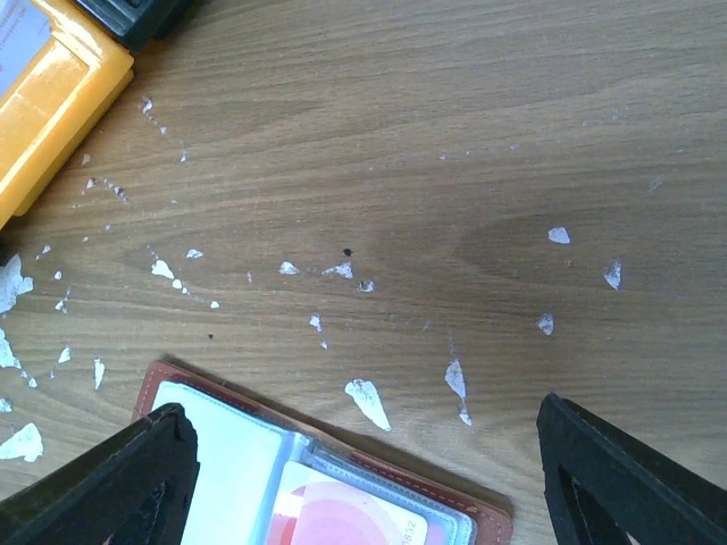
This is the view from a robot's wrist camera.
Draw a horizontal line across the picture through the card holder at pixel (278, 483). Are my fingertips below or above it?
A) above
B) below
A
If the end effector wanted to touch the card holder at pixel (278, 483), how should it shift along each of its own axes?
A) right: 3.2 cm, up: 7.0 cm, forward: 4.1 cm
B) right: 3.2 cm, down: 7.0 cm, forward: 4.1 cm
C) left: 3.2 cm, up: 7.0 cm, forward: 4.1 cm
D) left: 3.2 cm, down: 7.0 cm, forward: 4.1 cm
D
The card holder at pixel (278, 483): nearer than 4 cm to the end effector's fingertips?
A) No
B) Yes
A
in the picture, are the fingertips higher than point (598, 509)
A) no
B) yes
B
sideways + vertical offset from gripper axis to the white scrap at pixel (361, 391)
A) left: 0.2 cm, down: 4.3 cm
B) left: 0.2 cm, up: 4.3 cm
A
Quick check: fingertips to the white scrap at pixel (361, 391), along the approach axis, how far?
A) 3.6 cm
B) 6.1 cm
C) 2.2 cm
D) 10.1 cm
B
